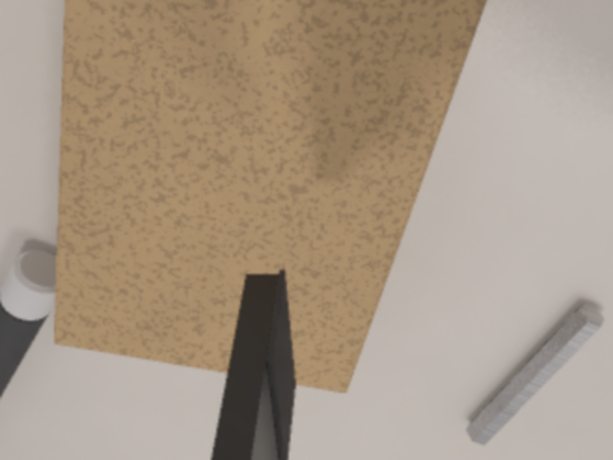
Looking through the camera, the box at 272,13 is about 13 cm away.
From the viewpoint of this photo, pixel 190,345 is 18 cm away.
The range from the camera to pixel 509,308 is 19 cm.
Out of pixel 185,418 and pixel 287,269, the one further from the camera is pixel 185,418.
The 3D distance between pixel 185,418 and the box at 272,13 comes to 13 cm.
